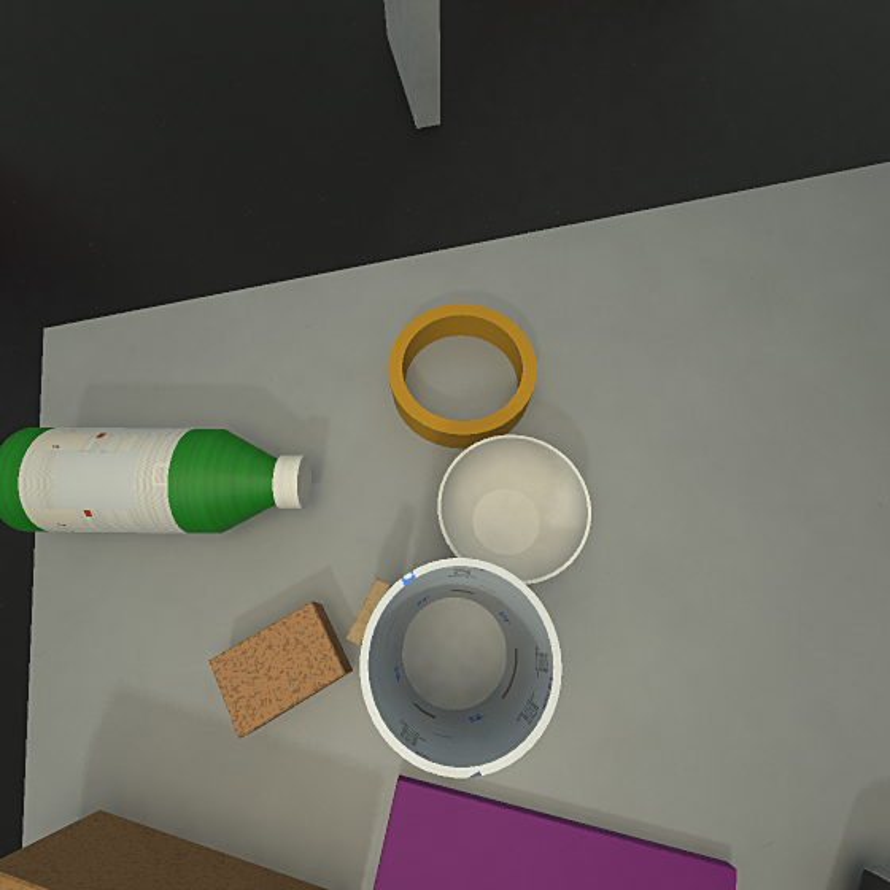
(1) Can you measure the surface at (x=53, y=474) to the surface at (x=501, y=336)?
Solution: 10.4 in
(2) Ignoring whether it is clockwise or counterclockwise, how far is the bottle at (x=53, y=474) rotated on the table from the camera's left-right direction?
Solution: 1°
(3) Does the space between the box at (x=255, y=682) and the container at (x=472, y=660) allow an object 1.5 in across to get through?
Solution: No
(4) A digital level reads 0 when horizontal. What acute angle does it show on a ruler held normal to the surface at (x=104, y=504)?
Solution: 47°
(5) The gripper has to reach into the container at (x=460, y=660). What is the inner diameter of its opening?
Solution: 2.4 in
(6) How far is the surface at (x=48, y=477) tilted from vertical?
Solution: 75°
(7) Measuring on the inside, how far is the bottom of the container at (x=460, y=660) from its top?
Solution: 4.6 in
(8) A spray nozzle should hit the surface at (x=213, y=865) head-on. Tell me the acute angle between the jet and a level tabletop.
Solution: 0°
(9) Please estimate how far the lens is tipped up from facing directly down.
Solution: 21°
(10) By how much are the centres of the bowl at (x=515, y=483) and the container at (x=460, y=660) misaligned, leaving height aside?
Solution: 3.1 in
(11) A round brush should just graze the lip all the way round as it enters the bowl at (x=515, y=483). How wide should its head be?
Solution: 3.1 in
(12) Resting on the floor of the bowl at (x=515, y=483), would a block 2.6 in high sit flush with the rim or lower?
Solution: No
